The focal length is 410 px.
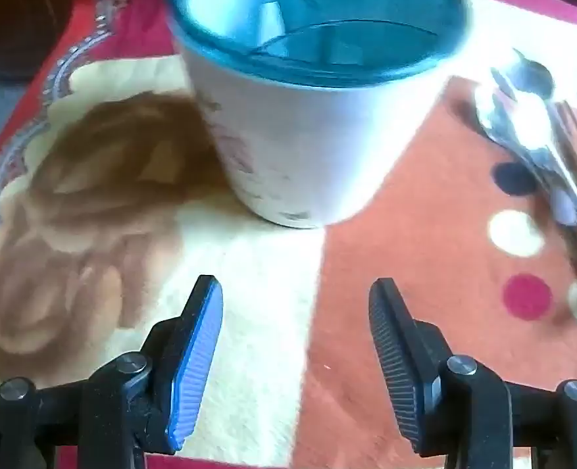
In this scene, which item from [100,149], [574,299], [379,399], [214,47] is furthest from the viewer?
[100,149]

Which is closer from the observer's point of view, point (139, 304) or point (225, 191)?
point (139, 304)

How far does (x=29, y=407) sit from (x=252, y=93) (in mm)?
107

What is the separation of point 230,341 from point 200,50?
12.9 cm

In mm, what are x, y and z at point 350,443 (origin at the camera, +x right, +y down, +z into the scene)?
(27, 96, 166)

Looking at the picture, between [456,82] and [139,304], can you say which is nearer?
[139,304]

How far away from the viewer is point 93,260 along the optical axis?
202mm

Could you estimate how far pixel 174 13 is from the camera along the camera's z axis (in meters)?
0.115

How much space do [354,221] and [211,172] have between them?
86 mm

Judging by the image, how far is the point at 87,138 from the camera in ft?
0.797

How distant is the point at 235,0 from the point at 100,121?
5.48 inches

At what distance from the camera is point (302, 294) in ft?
0.654

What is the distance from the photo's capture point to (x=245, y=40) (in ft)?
0.566

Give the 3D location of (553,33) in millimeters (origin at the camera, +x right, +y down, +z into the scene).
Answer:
(237, -171, 270)

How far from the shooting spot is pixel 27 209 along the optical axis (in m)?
0.217

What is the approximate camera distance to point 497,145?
250 mm

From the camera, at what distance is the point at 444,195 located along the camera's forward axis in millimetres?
230

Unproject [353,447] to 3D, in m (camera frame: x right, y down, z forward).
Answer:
(0.029, 0.097, 0.165)

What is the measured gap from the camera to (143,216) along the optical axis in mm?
216

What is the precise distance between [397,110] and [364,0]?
78 mm

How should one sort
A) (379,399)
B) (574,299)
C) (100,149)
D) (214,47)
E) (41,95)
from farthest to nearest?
(41,95) > (100,149) > (574,299) > (379,399) > (214,47)

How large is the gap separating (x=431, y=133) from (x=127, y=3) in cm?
28.0

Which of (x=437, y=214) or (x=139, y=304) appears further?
(x=437, y=214)
